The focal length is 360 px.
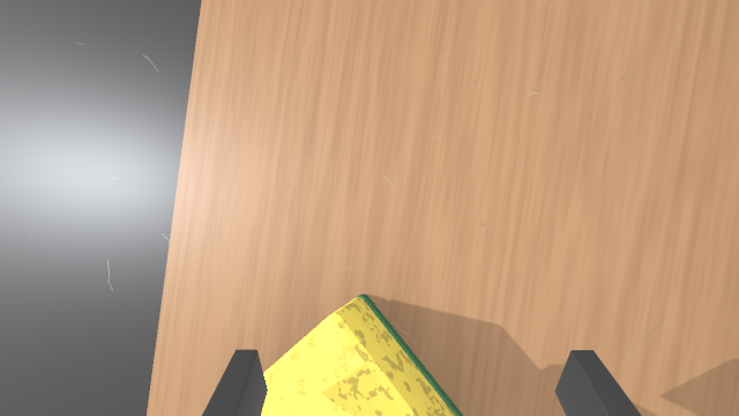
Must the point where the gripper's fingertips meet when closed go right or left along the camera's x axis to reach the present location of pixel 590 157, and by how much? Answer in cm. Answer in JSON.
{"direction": "right", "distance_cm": 6.9}

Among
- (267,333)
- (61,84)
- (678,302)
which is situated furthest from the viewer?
(61,84)

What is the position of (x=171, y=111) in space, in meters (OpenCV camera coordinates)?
(-0.106, -0.051, 0.190)

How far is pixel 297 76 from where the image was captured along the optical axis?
167mm

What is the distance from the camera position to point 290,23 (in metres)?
0.169

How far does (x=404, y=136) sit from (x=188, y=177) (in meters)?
0.114

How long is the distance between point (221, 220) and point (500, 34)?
15.1cm

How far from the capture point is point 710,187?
12.0 centimetres

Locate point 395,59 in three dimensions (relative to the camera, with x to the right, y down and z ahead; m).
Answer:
(0.011, -0.064, 0.153)

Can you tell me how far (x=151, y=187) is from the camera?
0.192 metres

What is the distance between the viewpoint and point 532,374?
0.444 ft

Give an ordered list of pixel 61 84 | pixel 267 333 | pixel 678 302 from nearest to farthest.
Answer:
pixel 678 302 < pixel 267 333 < pixel 61 84

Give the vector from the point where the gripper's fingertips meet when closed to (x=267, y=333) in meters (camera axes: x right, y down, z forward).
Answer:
(-0.061, 0.009, 0.059)

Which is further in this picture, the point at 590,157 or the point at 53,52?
the point at 53,52

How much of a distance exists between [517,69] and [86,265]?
0.812 feet

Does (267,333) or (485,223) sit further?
(267,333)

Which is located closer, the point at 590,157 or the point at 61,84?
the point at 590,157

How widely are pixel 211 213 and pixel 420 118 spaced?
0.113m

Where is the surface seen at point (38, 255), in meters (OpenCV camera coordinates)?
(-0.202, 0.029, 0.217)

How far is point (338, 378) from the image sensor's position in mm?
120

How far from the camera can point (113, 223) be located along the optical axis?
200mm

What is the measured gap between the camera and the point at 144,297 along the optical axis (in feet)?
0.631

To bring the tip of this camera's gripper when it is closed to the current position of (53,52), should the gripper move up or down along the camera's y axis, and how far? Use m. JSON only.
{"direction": "up", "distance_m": 0.145}

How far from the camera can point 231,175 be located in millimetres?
177

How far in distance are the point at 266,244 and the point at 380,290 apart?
0.195 ft

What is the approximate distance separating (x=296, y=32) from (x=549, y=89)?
0.375 ft

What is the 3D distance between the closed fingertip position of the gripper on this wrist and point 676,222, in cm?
10.5
